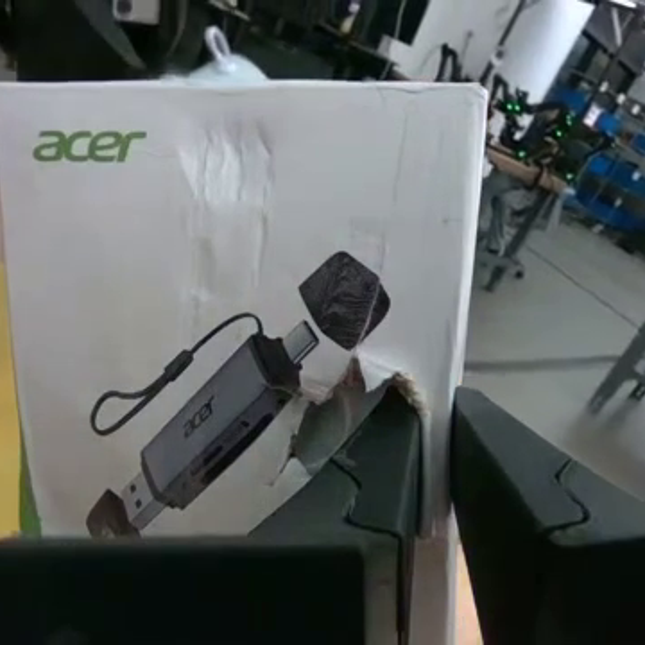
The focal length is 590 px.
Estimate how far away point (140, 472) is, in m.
0.102
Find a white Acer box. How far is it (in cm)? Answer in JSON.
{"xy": [240, 217], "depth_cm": 9.6}
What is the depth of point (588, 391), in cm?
299.4
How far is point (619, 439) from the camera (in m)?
2.673
